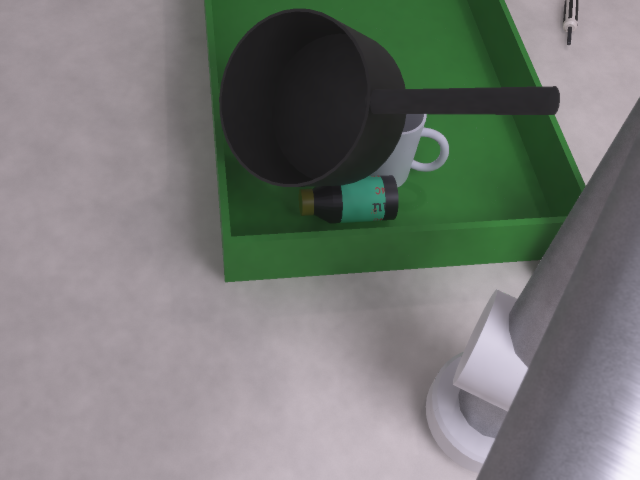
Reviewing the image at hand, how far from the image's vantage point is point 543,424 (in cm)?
25.6

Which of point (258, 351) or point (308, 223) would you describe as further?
point (308, 223)

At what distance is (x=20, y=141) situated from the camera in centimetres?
82.3

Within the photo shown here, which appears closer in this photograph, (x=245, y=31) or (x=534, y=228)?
(x=534, y=228)

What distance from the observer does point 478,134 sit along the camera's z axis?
89.7cm

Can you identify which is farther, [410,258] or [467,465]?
[410,258]

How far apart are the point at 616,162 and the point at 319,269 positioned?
380mm

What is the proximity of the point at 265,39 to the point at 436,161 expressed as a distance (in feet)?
0.791

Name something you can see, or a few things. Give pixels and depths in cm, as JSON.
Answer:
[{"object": "screwdriver", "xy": [570, 18], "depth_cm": 102.3}]

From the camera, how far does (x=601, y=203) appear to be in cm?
43.9

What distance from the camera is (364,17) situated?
3.299ft

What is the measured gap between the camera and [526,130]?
0.885m

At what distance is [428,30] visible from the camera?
1003 mm

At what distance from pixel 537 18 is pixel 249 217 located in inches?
22.50

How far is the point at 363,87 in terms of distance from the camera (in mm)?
732

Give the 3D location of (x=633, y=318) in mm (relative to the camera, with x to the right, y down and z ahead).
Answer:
(118, 30, 262)

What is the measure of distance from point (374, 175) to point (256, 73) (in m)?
0.180

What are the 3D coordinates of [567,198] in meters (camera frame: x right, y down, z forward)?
(0.282, -0.047, 0.795)
